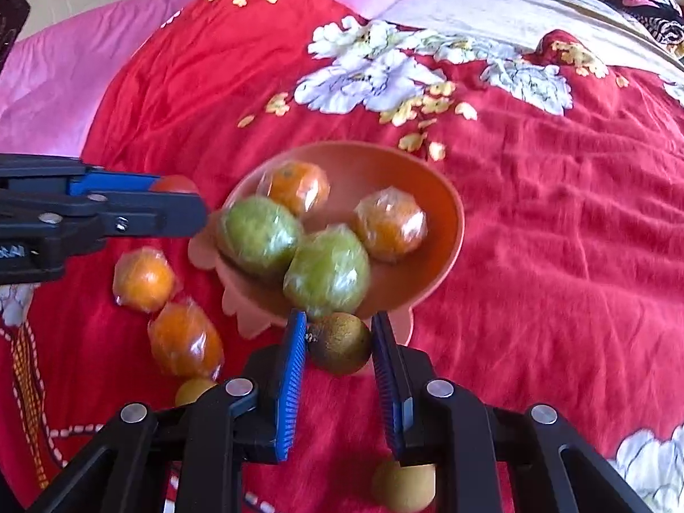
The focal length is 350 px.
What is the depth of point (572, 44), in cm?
32.8
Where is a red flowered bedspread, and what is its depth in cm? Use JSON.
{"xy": [598, 203], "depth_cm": 17.7}
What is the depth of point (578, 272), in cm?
16.2
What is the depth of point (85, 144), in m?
0.32
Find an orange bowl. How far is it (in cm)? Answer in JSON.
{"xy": [433, 226], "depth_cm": 18.7}
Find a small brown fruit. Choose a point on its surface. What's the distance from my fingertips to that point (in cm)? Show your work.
Where the fingertips would meet: at (341, 331), depth: about 12.9 cm
Small brown fruit: at (340, 343), depth: about 11.0 cm
Forward = object depth - fingertip depth = 11.0 - 12.9 = -1.9 cm
Right of the fingertips: about 0.0 cm
Down from the fingertips: about -0.1 cm
Total distance = sqrt(forward^2 + right^2 + down^2) = sqrt((-1.9)^2 + 0.0^2 + (-0.1)^2) = 1.9 cm
